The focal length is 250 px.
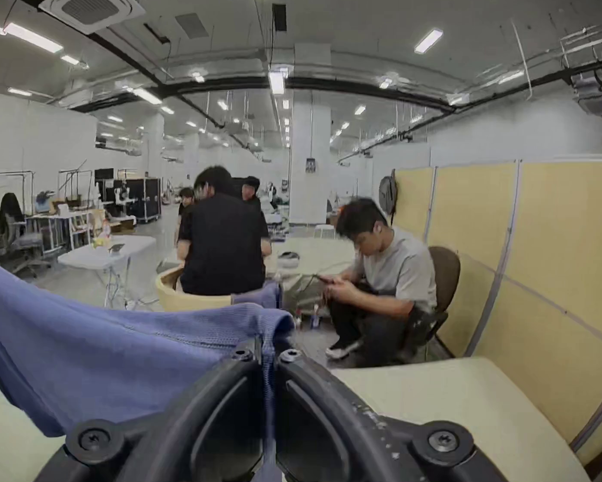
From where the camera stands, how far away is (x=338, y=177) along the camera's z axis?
673.6 centimetres

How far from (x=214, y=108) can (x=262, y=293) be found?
7.759m

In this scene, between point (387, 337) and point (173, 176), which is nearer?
point (387, 337)

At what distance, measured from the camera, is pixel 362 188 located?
6.933 m

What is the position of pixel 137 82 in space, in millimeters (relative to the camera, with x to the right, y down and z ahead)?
(-4485, -4485, 4879)

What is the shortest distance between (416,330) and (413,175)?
5.967ft

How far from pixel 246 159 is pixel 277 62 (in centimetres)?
303.5

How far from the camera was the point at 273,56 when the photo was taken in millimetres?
5668

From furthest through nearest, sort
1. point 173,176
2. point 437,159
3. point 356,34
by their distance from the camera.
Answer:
point 437,159
point 173,176
point 356,34

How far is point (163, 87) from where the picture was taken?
4.677 meters

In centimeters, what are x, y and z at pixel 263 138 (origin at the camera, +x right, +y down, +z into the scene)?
(-110.3, -310.8, 693.4)

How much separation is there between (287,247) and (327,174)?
4269mm

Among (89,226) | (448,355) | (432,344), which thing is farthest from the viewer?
(89,226)

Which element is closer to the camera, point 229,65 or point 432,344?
point 432,344

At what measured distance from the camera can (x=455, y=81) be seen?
5.865m

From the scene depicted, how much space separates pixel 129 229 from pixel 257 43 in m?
5.800

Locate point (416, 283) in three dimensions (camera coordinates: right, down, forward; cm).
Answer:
(51.3, 19.0, 100.6)

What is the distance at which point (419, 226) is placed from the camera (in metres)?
2.209

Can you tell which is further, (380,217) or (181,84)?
(181,84)

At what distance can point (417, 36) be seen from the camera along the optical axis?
437.3 centimetres

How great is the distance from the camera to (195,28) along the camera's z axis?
13.758 ft

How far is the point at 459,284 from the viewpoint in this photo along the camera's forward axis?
4.968 ft

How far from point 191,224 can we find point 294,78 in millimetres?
5575
